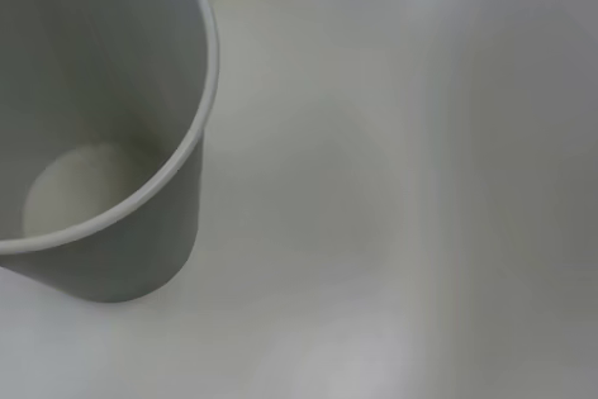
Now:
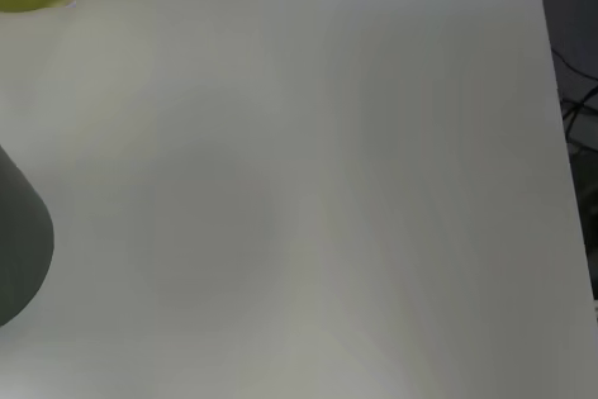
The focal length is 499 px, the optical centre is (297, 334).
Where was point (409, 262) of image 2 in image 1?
[486, 282]
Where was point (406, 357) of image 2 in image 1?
[476, 359]
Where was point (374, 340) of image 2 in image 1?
[454, 342]
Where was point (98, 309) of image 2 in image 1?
[237, 289]
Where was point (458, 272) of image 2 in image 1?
[520, 296]
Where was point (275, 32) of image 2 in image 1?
[395, 57]
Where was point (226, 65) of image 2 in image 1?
[351, 81]
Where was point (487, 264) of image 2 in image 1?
[542, 291]
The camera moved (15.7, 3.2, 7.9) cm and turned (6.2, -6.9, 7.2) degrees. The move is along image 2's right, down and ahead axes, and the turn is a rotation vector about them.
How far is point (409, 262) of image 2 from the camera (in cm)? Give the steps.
Match in image 1: (486, 282)
Lens distortion: small
Corrected for the turn = (486, 282) rotated by (-6.2, 6.9, -7.2) degrees = (551, 307)
Disparity in x = 551 - 409 = 142 px
Pixels from centre = 551 - 297 = 254 px
Depth = (focal length * move right - pixels from centre * move ahead) / disparity = (499 * 15.7 - 254 * 7.9) / 142 = (7834.3 - 2006.6) / 142 = 5827.7 / 142 = 41.0 cm
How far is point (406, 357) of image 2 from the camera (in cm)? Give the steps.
Match in image 1: (476, 359)
Lens distortion: small
Corrected for the turn = (476, 359) rotated by (-6.2, 6.9, -7.2) degrees = (555, 388)
Disparity in x = 555 - 406 = 149 px
Pixels from centre = 555 - 297 = 258 px
Depth = (focal length * move right - pixels from centre * move ahead) / disparity = (499 * 15.7 - 258 * 7.9) / 149 = (7834.3 - 2038.2) / 149 = 5796.1 / 149 = 38.9 cm
